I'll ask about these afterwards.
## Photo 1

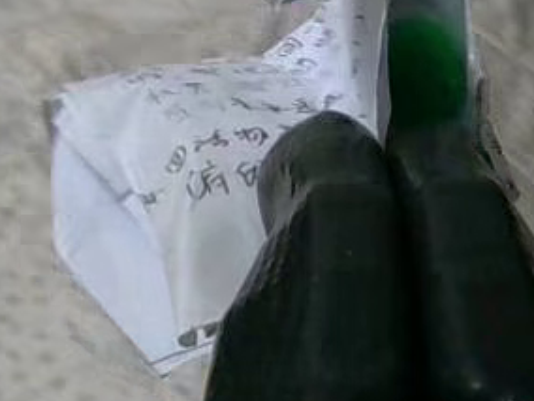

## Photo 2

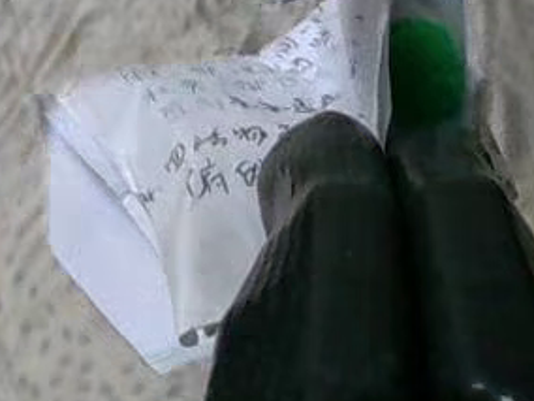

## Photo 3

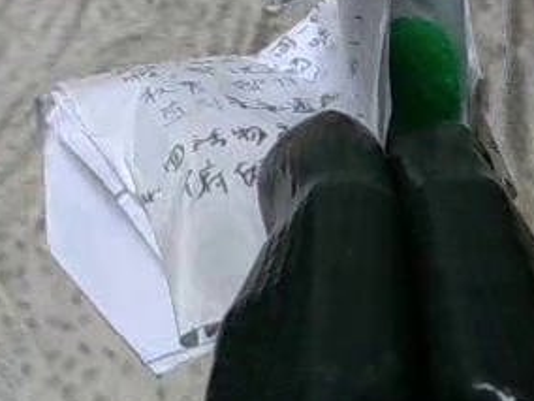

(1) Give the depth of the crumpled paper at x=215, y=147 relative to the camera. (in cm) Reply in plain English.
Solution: Depth: 13.2 centimeters.
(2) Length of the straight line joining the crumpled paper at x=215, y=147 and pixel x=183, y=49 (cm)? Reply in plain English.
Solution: ~46.6 centimeters
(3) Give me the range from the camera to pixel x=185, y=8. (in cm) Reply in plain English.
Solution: 61.3 centimeters from the camera.
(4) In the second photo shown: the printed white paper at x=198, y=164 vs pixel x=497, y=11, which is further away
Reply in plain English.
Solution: That's pixel x=497, y=11.
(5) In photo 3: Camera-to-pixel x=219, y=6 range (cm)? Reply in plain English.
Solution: The camera is 61.2 centimeters from pixel x=219, y=6.
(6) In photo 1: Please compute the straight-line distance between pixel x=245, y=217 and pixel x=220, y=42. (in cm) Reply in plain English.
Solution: Approximately 57.2 centimeters.
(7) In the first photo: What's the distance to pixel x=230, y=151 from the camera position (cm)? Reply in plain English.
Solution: Roughly 12.0 centimeters from the viewpoint.
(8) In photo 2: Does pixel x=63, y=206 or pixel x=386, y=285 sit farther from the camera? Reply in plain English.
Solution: pixel x=63, y=206
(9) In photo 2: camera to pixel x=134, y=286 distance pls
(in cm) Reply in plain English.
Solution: About 12.7 centimeters from the camera.
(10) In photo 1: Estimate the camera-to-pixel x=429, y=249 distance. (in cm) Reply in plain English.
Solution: Maybe 7.0 centimeters.
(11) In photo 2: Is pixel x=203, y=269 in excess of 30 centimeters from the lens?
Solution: No
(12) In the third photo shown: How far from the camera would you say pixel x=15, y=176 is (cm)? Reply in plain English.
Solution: Estimated at 51.3 centimeters.
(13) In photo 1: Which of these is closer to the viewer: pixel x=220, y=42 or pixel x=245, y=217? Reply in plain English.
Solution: It looks like pixel x=245, y=217 is nearer.
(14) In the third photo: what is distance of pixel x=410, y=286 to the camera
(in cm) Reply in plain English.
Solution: 6.9 centimeters from the camera.
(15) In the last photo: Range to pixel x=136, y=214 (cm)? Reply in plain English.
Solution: The camera is 13.4 centimeters from pixel x=136, y=214.
